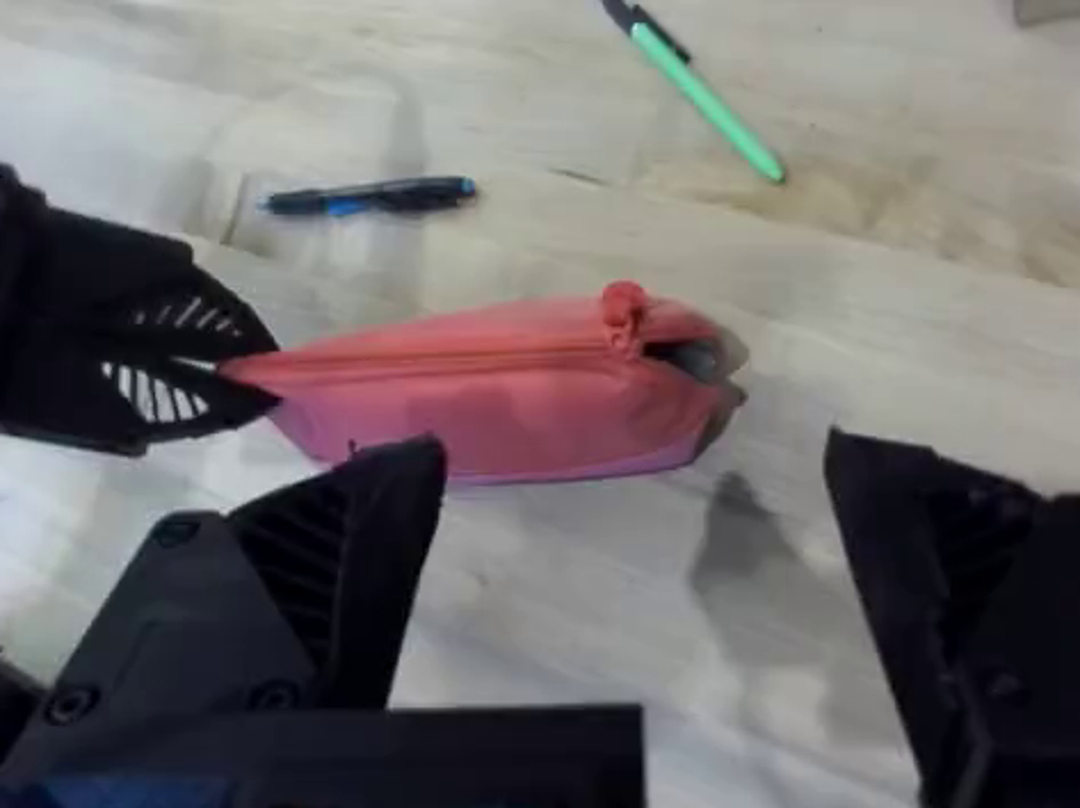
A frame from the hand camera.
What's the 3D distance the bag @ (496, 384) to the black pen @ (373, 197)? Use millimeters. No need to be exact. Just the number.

189

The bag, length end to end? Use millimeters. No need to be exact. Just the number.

219

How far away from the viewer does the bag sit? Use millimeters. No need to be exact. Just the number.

334

